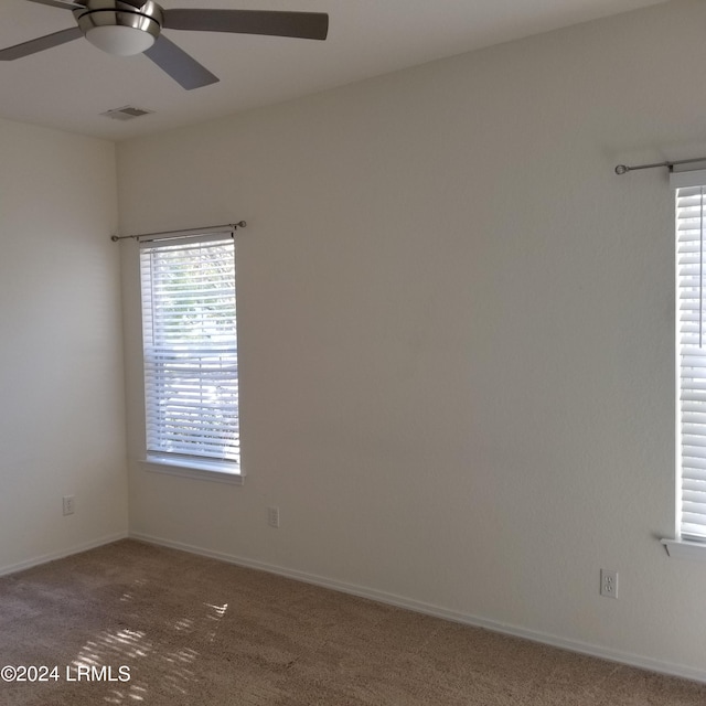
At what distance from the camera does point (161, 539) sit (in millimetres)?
4480

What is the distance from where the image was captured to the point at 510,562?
121 inches

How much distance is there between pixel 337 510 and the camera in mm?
3641

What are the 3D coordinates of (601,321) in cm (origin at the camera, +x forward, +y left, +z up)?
(281, -106, 13)

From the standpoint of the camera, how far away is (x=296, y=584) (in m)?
3.74

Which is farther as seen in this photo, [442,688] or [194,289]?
[194,289]

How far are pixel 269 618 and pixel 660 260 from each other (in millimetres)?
2445

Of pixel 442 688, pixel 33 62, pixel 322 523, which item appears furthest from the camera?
pixel 322 523

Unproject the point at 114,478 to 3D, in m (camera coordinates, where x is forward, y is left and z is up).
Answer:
(4.60, 1.66, -0.87)

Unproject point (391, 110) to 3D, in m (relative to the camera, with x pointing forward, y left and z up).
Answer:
(3.35, -0.19, 1.23)

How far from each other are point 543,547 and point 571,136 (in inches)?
71.7

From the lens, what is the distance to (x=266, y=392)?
3.90 meters

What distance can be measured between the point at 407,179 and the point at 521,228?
66 centimetres

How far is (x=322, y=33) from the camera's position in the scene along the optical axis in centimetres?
202

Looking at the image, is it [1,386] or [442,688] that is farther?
[1,386]

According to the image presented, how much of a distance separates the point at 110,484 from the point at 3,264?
1629 millimetres

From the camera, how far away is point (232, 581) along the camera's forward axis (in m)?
3.78

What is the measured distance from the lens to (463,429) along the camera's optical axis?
3182 mm

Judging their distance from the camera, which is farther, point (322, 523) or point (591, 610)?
point (322, 523)

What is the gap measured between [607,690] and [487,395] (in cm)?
129

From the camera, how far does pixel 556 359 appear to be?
292 centimetres

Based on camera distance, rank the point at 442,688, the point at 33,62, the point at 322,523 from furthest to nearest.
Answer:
the point at 322,523 > the point at 33,62 > the point at 442,688

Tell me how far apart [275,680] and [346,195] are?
92.2 inches
